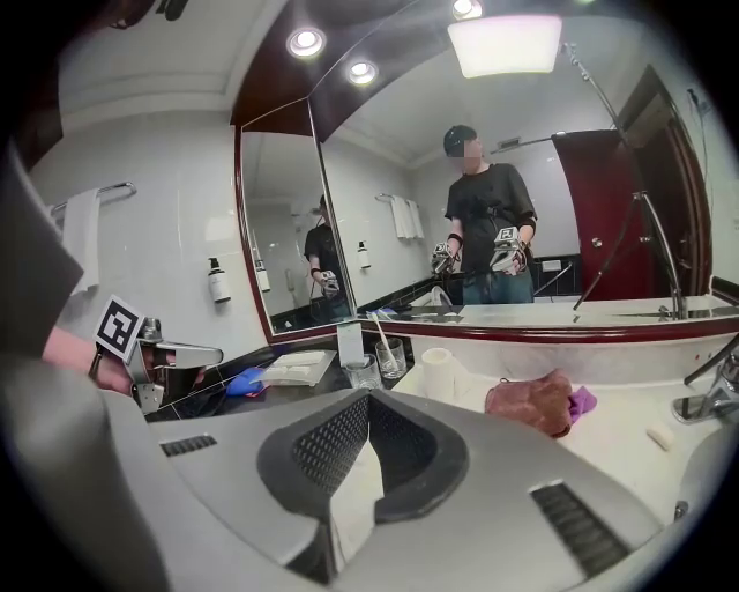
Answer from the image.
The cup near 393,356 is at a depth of 461 millimeters.
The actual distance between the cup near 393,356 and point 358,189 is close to 1150 millimeters.
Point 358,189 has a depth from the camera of 1108 millimeters.
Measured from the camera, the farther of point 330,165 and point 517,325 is point 330,165.
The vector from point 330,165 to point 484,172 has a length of 907 millimeters.
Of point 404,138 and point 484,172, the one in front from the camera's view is point 484,172.
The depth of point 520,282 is 744 millimeters.
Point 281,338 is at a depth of 664 millimeters.
